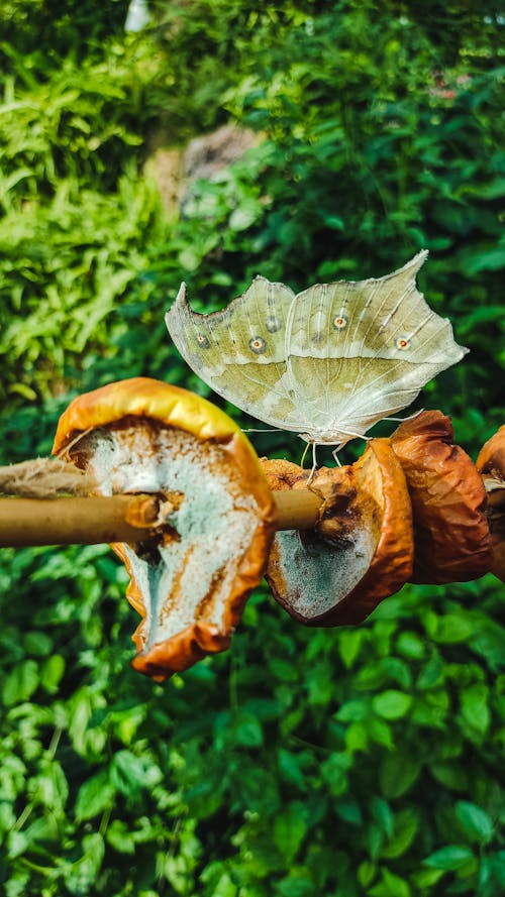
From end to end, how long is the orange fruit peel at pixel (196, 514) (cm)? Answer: 6 cm.
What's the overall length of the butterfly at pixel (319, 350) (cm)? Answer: 8 cm.
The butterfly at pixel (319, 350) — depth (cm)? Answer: 31 cm.
